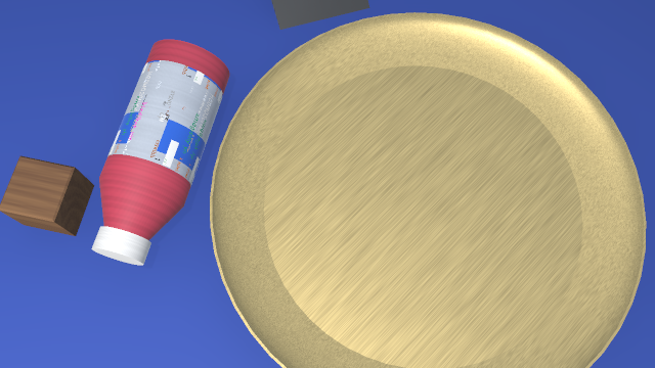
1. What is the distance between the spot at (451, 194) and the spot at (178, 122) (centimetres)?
17
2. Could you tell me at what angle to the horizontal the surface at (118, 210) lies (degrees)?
28
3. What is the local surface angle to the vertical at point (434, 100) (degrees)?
90
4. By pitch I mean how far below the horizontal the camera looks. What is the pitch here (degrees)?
70
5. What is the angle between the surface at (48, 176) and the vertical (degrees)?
90
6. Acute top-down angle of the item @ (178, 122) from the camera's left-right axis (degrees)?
75
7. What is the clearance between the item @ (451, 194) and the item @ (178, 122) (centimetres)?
1
